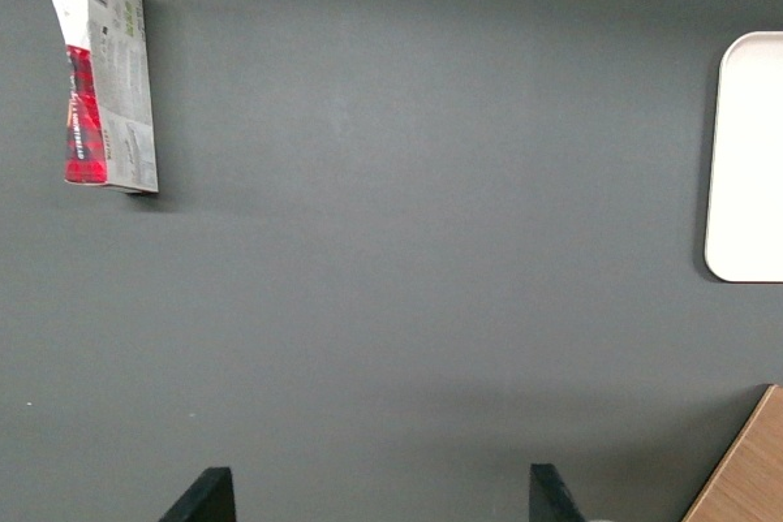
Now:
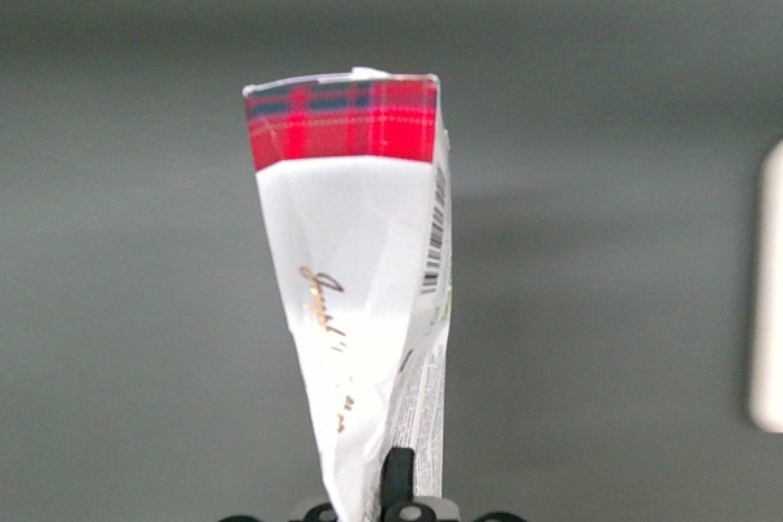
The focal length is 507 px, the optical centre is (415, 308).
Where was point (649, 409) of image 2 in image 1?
[622, 247]
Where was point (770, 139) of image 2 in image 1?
[720, 46]
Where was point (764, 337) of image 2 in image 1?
[716, 199]
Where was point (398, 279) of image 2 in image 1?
out of view
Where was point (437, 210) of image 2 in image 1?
moved
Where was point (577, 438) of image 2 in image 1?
[564, 262]
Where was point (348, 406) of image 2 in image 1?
out of view
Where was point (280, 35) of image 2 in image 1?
out of view
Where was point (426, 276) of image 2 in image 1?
moved
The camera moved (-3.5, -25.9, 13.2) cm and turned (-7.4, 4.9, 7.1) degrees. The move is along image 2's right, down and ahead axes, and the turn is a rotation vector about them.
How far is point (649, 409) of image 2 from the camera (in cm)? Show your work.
Same point in image 1: (622, 247)
Lens distortion: small
Without the rotation = (622, 247) rotated by (7.4, -4.9, -7.1) degrees = (565, 159)
Shift in y = 159 - 409 = -250 px
Pixels from centre = 159 - 308 = -149 px
Depth = (focal length * move down - pixels from centre * move ahead) / shift = (507 * (-25.9) - (-149) * 13.2) / (-250) = (-13131.3 - (-1966.8)) / (-250) = -11164.5 / (-250) = 44.7 cm
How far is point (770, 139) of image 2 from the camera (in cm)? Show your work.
Same point in image 1: (720, 46)
Lens distortion: small
Without the rotation = (720, 46) rotated by (7.4, -4.9, -7.1) degrees = (647, -64)
Shift in y = -64 - 139 = -203 px
Pixels from centre = -64 - 308 = -372 px
Depth = (focal length * move down - pixels from centre * move ahead) / shift = (507 * (-25.9) - (-372) * 13.2) / (-203) = (-13131.3 - (-4910.4)) / (-203) = -8220.9 / (-203) = 40.5 cm
